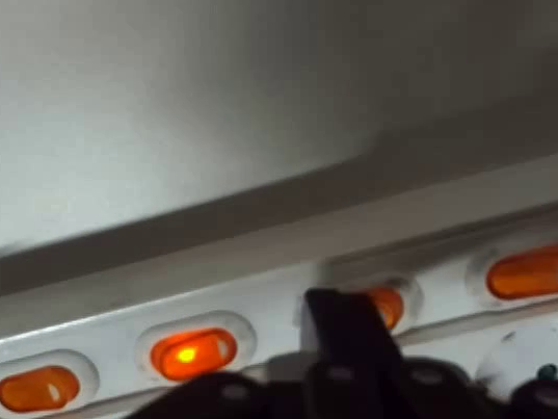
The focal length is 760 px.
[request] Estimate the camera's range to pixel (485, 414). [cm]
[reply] Approx. 11.5 cm
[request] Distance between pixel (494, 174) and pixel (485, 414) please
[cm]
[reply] Approx. 10.1 cm
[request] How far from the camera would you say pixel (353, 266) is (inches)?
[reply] Approx. 7.2 in
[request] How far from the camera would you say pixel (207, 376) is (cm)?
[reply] Approx. 12.0 cm
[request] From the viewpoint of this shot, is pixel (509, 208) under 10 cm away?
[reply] No
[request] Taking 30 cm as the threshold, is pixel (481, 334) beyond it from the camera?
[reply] No
